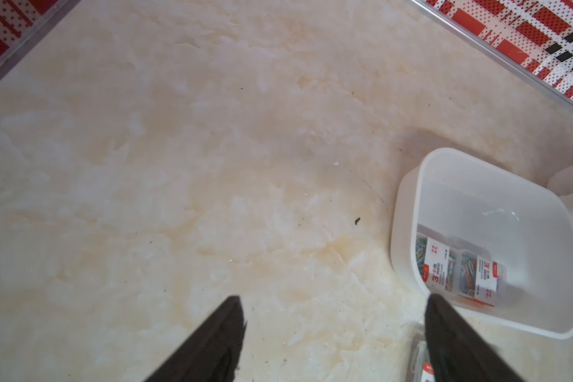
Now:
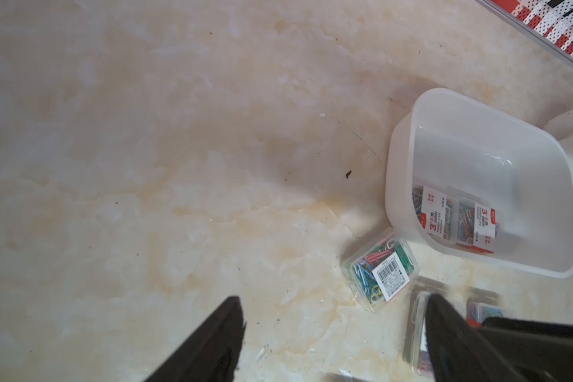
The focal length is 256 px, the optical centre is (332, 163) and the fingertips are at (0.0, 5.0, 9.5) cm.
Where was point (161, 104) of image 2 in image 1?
[195, 152]
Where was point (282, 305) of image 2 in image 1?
[289, 346]
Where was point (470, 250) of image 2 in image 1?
[471, 302]
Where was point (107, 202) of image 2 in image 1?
[142, 241]
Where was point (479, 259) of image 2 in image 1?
[479, 313]
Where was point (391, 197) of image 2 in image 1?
[396, 246]
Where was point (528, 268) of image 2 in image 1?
[528, 327]
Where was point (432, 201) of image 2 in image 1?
[435, 252]
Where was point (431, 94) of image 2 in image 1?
[439, 153]
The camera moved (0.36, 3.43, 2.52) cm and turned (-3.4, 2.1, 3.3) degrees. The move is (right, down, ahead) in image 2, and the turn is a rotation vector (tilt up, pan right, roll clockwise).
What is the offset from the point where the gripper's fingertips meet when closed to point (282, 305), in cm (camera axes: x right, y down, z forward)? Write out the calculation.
Match in image 1: (289, 346)
Lens distortion: small, but non-square pixels can throw off triangulation
Depth by eye ~ 23.7 cm
Right of the camera ~ -4.7 cm
Down from the camera ~ 12.3 cm
From the fingertips = (right, down, depth) - fingertips = (-4.7, 12.3, 23.7) - (0.0, 5.0, 9.5) = (-4.7, 7.3, 14.2) cm
Between the fingers? no
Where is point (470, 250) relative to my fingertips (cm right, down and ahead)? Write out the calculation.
Match in image 1: (471, 302)
Lens distortion: small, but non-square pixels can throw off triangulation
Depth by eye ~ 30.1 cm
Right of the camera ~ 16.2 cm
Down from the camera ~ 9.5 cm
From the fingertips = (right, down, depth) - fingertips = (16.2, 9.5, 30.1) - (0.0, 5.0, 9.5) = (16.2, 4.5, 20.6) cm
Between the fingers? no
